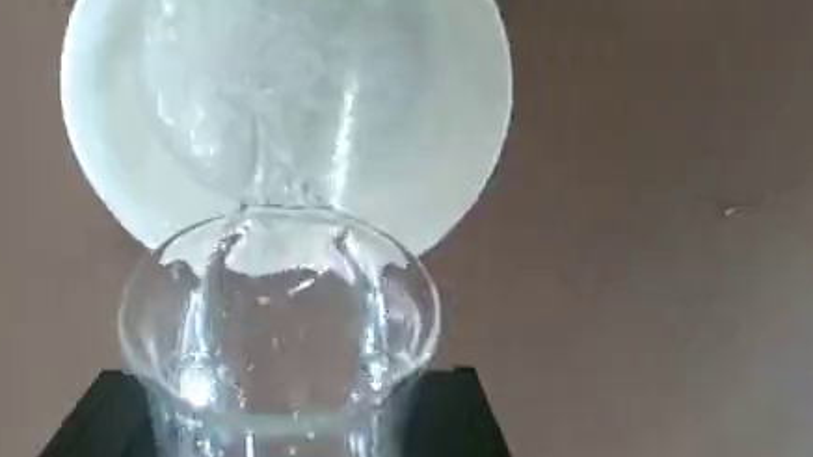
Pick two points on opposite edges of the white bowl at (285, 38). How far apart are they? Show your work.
Actual size: about 11.5 cm
Opposite edges: (64, 52), (510, 65)
Apparent size = sqrt((510 - 64)^2 + (65 - 52)^2) = 446 px
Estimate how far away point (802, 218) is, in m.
0.261
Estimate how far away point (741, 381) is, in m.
0.292
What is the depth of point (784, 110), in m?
0.243
